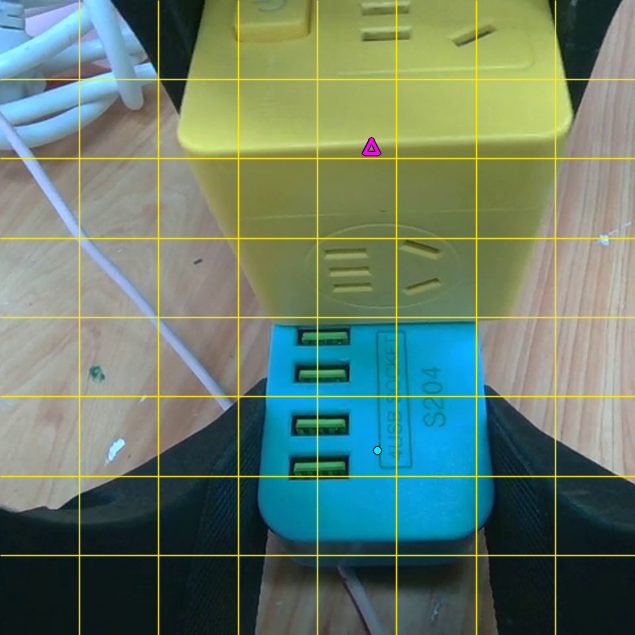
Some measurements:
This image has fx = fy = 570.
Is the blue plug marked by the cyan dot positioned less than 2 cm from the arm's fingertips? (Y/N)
N

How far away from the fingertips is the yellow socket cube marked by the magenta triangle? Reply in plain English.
The fingertips are 8.0 cm from the yellow socket cube marked by the magenta triangle.

